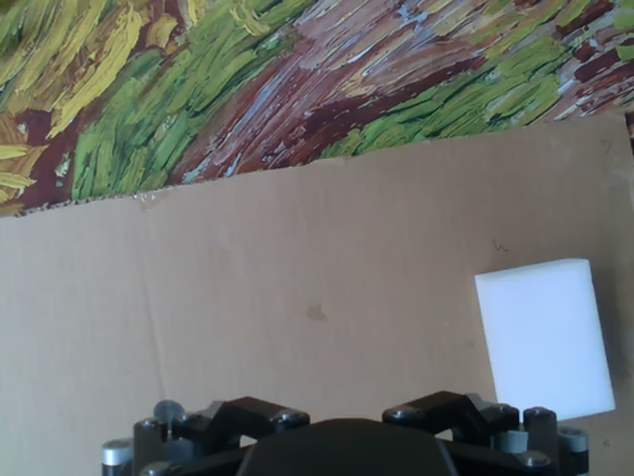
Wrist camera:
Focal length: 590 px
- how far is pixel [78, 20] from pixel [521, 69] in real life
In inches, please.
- Roughly 12.3 in in a straight line.
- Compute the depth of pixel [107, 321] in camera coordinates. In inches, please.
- Looks like 16.8 in.
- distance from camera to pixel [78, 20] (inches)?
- Roughly 16.9 in.
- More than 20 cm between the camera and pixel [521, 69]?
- Yes.
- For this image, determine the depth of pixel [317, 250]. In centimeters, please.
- Depth: 42.0 cm.
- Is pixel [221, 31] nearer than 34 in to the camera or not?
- Yes.
